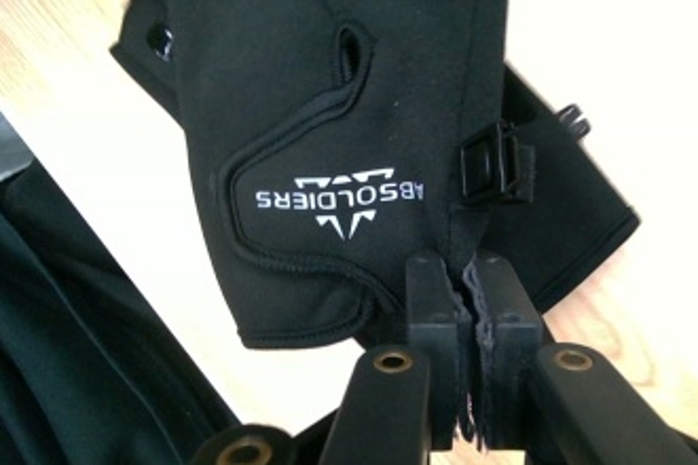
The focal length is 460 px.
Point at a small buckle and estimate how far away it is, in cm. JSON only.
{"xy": [498, 182], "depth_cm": 8.5}
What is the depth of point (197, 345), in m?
0.17
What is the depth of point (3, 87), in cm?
18.3
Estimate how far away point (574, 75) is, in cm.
15.4
